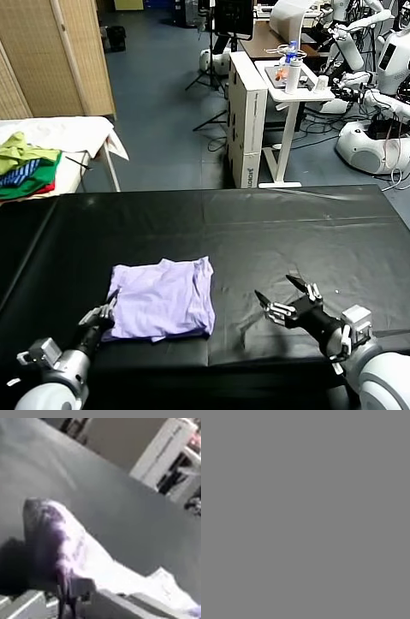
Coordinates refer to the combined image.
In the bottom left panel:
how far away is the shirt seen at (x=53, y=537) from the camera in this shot Depth: 10.2 inches.
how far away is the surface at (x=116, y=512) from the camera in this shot Depth: 18.0 inches.
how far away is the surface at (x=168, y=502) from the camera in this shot Depth: 25.3 inches.
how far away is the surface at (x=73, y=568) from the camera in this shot Depth: 10.0 inches.
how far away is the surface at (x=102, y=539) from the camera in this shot Depth: 14.9 inches.
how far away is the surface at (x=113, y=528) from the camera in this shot Depth: 16.3 inches.
